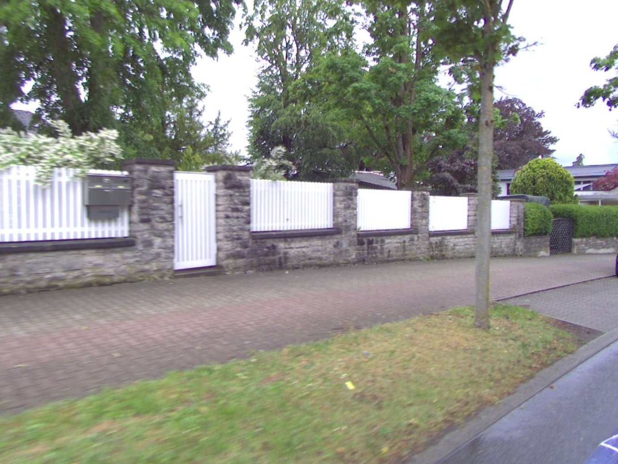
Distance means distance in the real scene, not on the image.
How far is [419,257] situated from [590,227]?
45.8 ft

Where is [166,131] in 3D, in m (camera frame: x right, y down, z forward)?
(-8.07, -5.43, 24.61)

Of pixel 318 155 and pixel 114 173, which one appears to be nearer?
pixel 114 173

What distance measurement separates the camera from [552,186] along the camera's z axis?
30.4 m

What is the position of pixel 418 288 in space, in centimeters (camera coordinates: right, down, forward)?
(202, 102, 885)

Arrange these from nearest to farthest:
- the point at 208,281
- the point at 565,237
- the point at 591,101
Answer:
the point at 208,281, the point at 591,101, the point at 565,237

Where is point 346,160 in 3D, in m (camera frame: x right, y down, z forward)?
(2.50, -4.73, 31.24)

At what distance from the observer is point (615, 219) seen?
25.5 metres

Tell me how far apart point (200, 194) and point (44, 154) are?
9.06 ft

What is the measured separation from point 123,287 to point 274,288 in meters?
2.40

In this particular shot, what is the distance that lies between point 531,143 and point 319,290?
6303 cm

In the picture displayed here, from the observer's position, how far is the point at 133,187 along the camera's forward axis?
23.5 ft

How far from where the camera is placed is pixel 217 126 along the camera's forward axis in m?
23.6

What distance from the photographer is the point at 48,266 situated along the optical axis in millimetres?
6071

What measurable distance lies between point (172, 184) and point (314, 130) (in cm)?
2359

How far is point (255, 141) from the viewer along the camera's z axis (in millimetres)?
33657

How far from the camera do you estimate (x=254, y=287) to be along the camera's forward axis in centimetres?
738

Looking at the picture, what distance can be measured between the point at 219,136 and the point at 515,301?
18.7 metres

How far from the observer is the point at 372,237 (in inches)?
470

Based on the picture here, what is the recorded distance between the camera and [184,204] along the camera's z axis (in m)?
7.88

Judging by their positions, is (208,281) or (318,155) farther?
(318,155)

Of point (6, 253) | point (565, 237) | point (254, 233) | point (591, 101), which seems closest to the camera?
point (6, 253)

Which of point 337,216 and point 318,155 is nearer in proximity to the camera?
point 337,216
